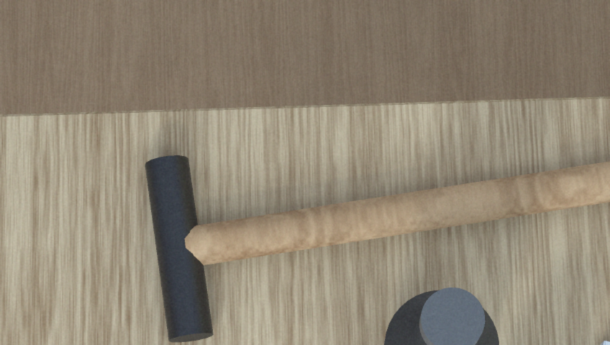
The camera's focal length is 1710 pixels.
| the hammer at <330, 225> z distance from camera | 1.02 m. |
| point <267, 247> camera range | 1.02 m. |
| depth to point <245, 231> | 1.02 m. |
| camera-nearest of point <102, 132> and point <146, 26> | Point <102, 132>. |
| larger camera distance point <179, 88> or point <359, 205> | Point <179, 88>. |
